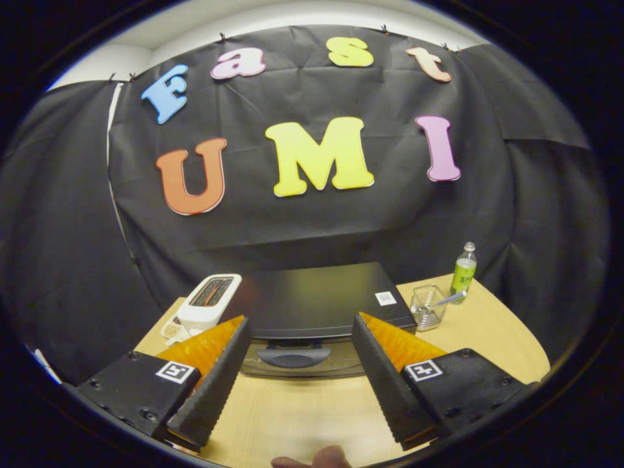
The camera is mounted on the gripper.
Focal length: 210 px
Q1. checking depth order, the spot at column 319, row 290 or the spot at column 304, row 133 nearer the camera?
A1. The spot at column 319, row 290, I think.

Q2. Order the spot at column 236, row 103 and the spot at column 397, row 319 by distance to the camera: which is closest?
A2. Going with the spot at column 397, row 319.

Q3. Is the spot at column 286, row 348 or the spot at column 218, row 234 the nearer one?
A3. Pretty sure it's the spot at column 286, row 348.

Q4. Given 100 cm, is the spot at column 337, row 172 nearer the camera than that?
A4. Yes.

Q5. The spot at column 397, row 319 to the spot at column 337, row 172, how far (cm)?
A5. I get 58.3 cm.

